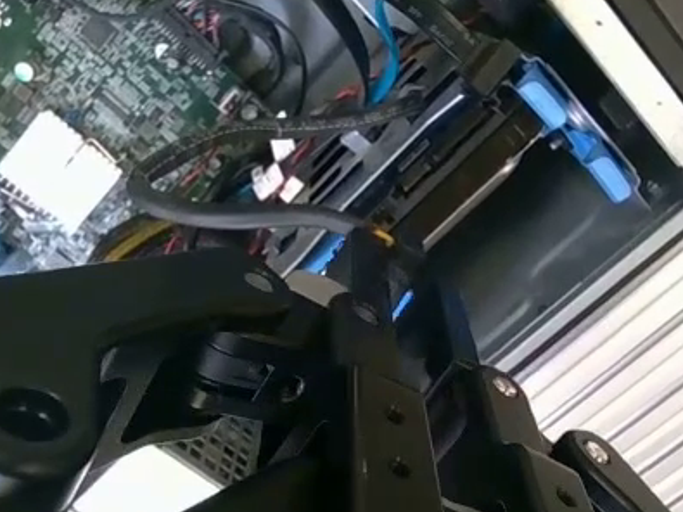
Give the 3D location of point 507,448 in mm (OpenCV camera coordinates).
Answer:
(25, 29, 101)

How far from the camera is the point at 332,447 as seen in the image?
0.295 feet

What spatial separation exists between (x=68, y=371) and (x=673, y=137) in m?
0.172

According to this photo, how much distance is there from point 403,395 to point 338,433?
13mm

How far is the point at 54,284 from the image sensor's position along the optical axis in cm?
9.0

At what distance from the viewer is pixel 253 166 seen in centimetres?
30.7

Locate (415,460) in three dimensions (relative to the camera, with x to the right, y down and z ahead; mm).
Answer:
(9, 26, 85)

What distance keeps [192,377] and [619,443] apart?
0.394 metres

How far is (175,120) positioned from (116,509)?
0.182 m

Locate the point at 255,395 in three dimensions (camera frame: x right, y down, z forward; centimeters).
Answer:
(-1.4, 2.3, 11.4)

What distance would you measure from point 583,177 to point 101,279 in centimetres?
21.2

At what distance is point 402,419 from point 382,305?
3.6 cm

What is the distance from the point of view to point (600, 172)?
0.201 metres

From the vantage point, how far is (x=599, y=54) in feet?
0.591

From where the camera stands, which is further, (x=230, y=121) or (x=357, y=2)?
(x=230, y=121)

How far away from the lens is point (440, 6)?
16.7cm

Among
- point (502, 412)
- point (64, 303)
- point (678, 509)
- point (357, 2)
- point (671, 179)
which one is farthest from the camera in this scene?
point (678, 509)

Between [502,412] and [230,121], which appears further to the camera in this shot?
[230,121]

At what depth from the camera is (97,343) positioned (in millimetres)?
84

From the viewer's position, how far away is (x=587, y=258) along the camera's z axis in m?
0.223

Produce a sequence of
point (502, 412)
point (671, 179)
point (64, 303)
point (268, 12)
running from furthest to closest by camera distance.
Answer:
point (268, 12) → point (671, 179) → point (502, 412) → point (64, 303)

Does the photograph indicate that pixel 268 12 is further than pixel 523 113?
Yes

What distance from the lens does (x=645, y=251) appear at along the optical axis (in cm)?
20.3
